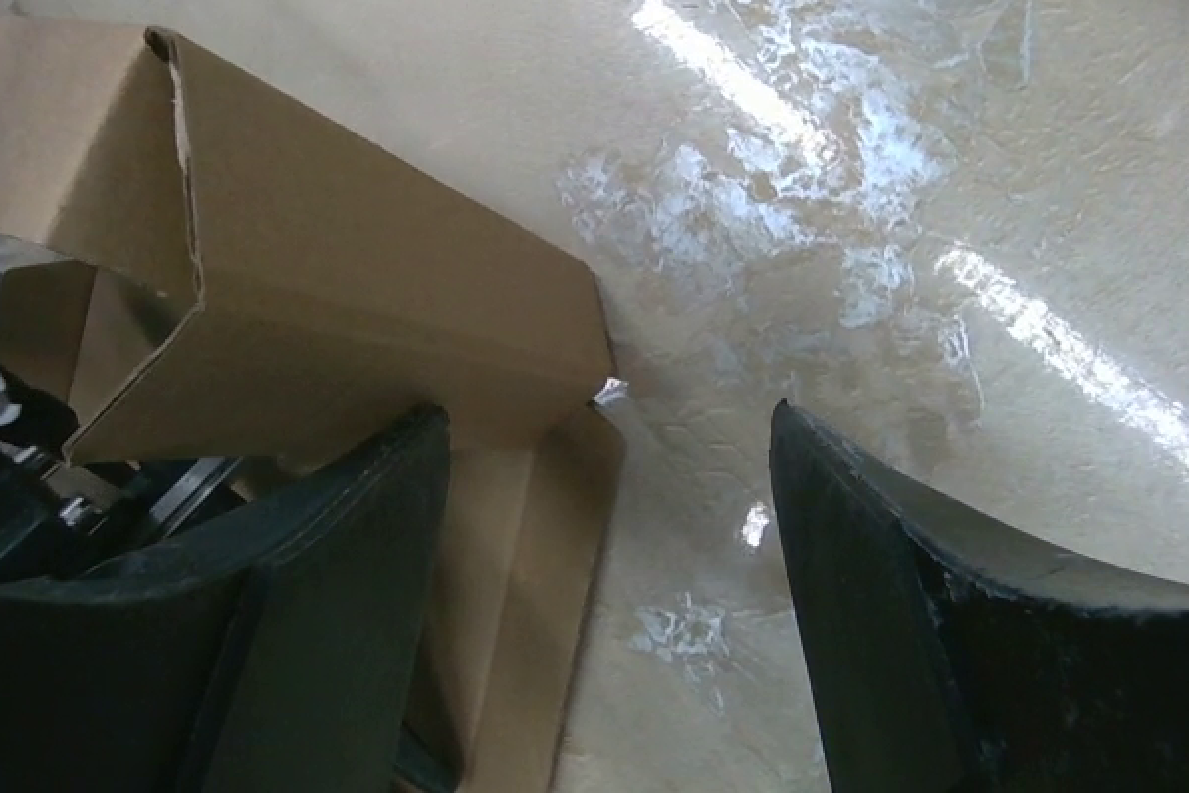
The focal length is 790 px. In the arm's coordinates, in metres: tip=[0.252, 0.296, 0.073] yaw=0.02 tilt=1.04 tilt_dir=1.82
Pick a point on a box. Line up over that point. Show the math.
Box: pixel (265, 285)
Spot straight below the gripper: (690, 420)
Offset right in the image: about -0.023 m
Offset up in the image: about 0.017 m
Image right, in the arm's axes = (cos(yaw), sin(yaw)) = (cos(0.02), sin(0.02)) = (1.000, 0.020)
Image up, in the arm's axes = (-sin(yaw), cos(yaw)) = (-0.020, 1.000)
Move = offset right * image right + offset up * image up = -0.023 * (1.000, 0.020) + 0.017 * (-0.020, 1.000) = (-0.023, 0.017) m
Goal = tip + move = (0.252, 0.296) + (-0.023, 0.017) = (0.229, 0.313) m
Length of the move = sqrt((-0.023)^2 + 0.017^2) = 0.029 m
Lined up already (within 0.02 m)? 0.029 >= 0.02, so no
